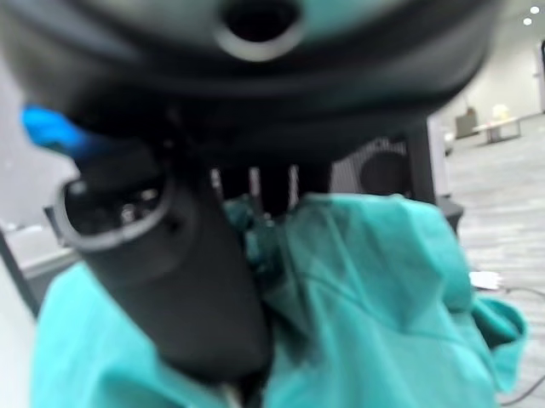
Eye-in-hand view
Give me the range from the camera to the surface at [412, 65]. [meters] about 0.048 meters
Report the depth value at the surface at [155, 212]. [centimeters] about 4.8 centimeters
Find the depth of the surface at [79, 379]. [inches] about 2.8 inches
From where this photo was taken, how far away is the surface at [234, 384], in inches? about 2.8 inches
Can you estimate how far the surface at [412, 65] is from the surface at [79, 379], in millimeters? about 112 millimeters
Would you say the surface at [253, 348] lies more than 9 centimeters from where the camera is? nope
